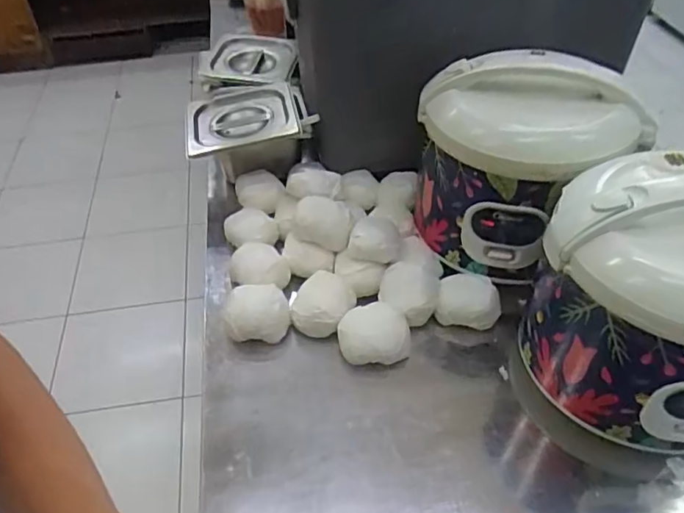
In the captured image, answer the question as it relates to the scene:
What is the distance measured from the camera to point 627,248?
1.675 ft

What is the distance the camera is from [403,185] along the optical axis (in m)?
0.87

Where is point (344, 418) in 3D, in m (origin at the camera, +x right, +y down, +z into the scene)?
(0.003, 0.184, 0.638)

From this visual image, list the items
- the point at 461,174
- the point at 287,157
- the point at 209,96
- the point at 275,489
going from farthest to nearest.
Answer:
the point at 209,96 > the point at 287,157 > the point at 461,174 > the point at 275,489

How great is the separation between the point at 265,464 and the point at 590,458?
35.3 cm

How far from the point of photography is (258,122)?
88.8cm

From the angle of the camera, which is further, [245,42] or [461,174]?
[245,42]

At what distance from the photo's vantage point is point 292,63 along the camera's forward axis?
100.8 centimetres

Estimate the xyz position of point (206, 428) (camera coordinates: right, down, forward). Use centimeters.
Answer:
(-15.6, 19.8, 63.8)

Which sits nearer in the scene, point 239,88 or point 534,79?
point 534,79

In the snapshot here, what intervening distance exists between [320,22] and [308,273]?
368mm

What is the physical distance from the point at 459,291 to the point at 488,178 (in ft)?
0.46

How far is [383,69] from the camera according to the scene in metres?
0.95

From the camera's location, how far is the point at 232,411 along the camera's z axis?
0.65m

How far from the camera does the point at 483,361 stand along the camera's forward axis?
2.383 ft

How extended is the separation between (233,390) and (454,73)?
1.488ft

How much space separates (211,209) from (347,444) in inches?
20.23

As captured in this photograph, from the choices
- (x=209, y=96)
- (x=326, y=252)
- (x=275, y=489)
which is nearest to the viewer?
(x=275, y=489)

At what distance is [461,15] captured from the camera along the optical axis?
0.82 metres

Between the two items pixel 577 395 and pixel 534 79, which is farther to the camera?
pixel 534 79

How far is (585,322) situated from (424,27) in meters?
0.51

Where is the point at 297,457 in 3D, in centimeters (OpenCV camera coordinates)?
(-4.7, 21.5, 59.8)

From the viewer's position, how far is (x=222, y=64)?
1017 mm
